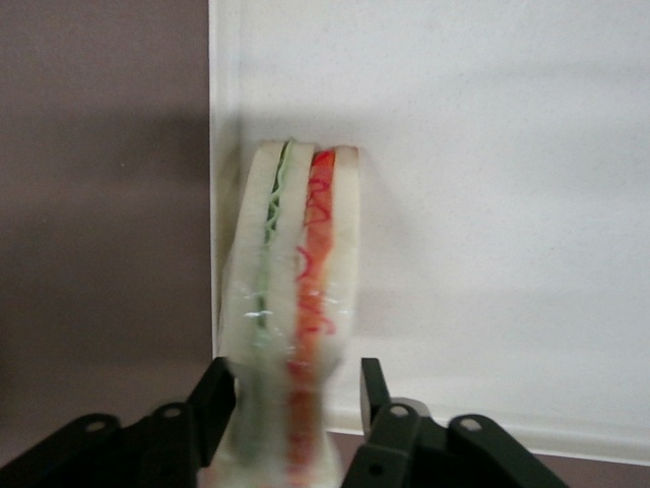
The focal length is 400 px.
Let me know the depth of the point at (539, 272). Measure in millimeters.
From the lens, the point at (539, 272) is about 209 millimeters away.

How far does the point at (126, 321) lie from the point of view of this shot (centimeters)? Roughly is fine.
Along the camera's viewing axis, the point at (126, 321) is 24 centimeters out.

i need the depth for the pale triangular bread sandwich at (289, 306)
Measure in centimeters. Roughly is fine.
The range from the camera to the pale triangular bread sandwich at (289, 306) is 14 centimeters.

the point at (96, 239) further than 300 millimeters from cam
nope

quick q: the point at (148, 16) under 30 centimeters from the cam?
yep

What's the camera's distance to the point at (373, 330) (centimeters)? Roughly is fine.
The point at (373, 330) lies at roughly 23 centimeters from the camera.

